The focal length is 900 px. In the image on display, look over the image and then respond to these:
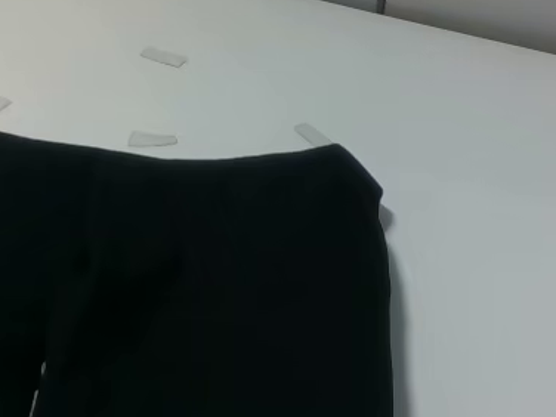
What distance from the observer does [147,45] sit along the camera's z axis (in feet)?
2.088

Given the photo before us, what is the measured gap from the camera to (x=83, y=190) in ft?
1.594

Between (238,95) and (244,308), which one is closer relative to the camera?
(244,308)

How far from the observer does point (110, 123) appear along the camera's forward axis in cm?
57.3

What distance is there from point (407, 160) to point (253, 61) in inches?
5.35

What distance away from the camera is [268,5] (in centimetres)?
68.8

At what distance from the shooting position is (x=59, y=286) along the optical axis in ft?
1.415

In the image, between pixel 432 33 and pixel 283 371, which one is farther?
pixel 432 33

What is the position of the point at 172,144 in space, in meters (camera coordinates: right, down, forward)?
(-0.066, -0.040, 0.564)

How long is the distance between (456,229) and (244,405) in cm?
20.0

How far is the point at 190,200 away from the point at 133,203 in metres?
0.030

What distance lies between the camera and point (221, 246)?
0.462 meters

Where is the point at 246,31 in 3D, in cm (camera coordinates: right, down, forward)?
(-2.3, -12.7, 65.9)

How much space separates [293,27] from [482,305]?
274 mm

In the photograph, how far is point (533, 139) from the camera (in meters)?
0.599

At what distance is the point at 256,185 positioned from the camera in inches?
19.51

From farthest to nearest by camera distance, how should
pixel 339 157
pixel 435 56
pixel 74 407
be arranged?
pixel 435 56 > pixel 339 157 > pixel 74 407

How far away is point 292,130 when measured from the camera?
0.583 m

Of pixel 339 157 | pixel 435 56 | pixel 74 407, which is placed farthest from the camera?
pixel 435 56

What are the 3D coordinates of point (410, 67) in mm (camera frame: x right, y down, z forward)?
(93, -99, 646)

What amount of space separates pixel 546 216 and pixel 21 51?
36.0 centimetres

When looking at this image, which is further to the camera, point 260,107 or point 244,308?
point 260,107

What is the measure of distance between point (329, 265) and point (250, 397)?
94 mm
